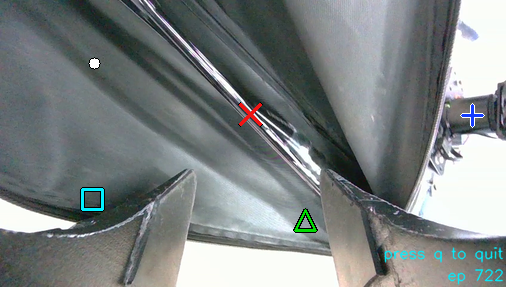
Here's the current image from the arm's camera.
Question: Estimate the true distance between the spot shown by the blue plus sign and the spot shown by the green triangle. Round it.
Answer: approximately 34 cm

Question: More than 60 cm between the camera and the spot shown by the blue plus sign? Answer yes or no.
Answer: no

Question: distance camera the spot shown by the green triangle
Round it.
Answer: approximately 24 cm

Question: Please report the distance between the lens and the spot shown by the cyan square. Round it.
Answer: approximately 14 cm

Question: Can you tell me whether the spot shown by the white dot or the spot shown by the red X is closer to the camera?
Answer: the spot shown by the white dot

